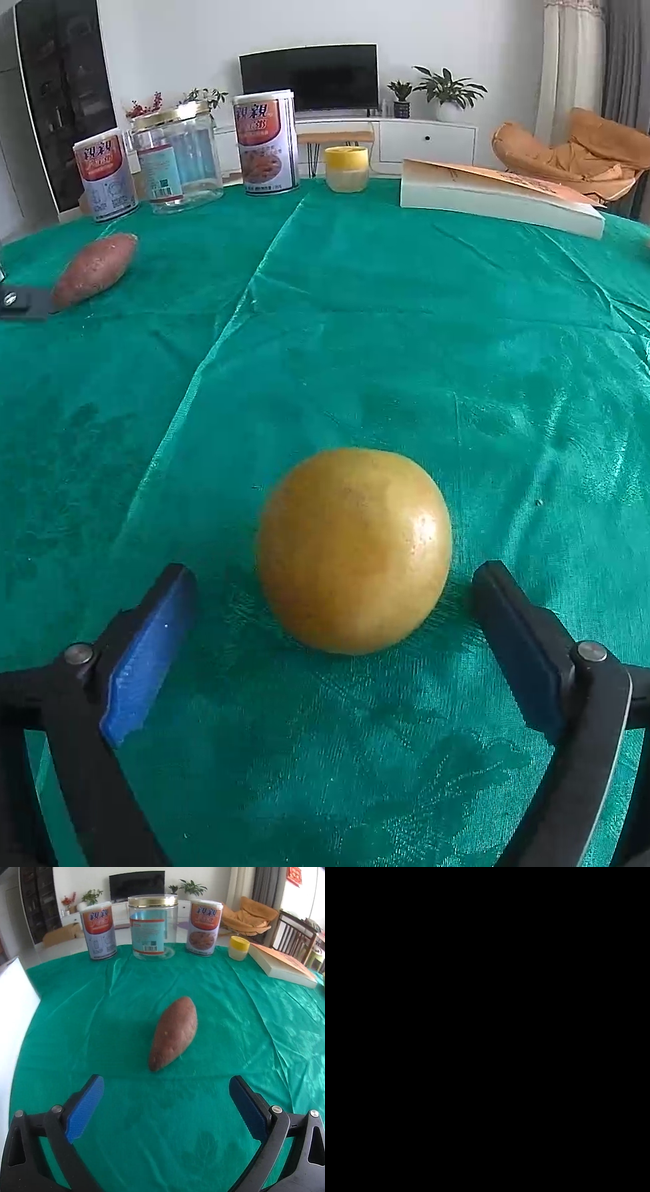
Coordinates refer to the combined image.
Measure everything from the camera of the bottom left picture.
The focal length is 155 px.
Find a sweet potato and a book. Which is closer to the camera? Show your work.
Sweet potato: pixel (174, 1033), depth ≈ 13.6 cm
Book: pixel (285, 967), depth ≈ 25.7 cm
Compare the depths: 13.6 < 25.7
Closer to the camera: sweet potato
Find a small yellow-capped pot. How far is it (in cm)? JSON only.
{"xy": [238, 948], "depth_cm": 26.9}
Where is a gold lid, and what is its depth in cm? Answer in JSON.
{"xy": [153, 901], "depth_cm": 17.8}
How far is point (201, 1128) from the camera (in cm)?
11.5
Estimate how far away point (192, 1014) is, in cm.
14.8
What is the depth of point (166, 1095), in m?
0.133
